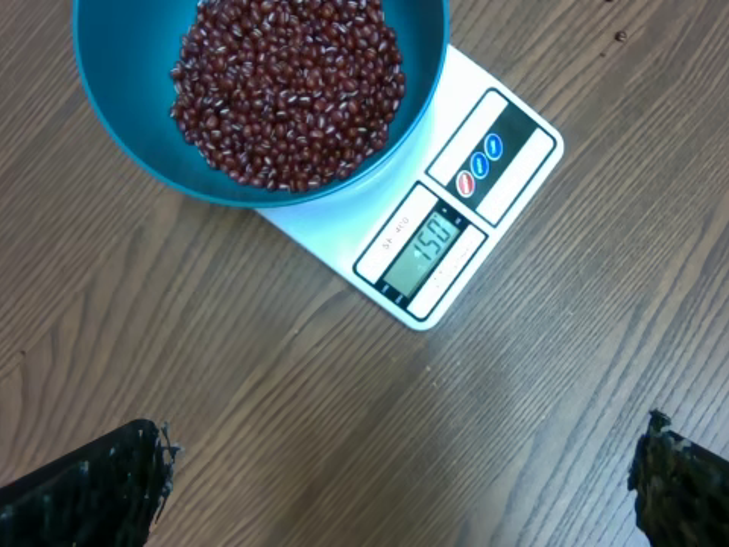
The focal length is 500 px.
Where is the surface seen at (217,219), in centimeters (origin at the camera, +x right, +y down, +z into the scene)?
(-9.3, -3.5, 32.7)

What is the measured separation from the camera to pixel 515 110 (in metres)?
0.296

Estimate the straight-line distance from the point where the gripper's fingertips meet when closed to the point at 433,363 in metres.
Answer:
0.222

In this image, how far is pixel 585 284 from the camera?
12.08 inches

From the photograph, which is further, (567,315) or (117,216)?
(117,216)

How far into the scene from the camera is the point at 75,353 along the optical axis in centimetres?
33.1

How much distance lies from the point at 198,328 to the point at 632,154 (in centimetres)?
30.3

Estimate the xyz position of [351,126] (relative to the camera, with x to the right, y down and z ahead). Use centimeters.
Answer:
(-0.6, -7.9, 26.9)

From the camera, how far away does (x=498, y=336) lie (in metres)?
0.310

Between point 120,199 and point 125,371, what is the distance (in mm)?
110

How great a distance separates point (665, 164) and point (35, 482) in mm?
352

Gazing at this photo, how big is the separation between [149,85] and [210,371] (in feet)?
0.560

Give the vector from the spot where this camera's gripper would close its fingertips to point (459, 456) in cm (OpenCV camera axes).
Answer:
(5.3, 8.2, 21.4)

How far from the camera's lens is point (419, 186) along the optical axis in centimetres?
29.7

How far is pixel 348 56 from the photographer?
0.270 m

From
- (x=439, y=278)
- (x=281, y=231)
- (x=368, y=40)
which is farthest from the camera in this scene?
(x=281, y=231)

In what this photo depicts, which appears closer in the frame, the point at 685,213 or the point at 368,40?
the point at 368,40

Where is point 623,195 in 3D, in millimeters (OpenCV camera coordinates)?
(169, -51, 307)

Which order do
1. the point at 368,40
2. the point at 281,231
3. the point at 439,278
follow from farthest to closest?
1. the point at 281,231
2. the point at 439,278
3. the point at 368,40

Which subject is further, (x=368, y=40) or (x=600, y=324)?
(x=600, y=324)

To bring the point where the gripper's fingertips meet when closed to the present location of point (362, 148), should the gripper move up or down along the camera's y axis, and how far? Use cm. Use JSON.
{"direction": "up", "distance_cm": 10.3}

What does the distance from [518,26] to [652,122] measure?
0.108 m

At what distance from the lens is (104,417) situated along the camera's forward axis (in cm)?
32.7

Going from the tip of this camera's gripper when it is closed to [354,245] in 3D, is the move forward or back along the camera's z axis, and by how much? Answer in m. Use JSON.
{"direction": "forward", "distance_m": 0.204}

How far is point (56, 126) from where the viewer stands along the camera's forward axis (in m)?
0.337

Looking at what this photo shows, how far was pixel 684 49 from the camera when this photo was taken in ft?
1.009

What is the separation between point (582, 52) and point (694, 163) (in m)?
0.104
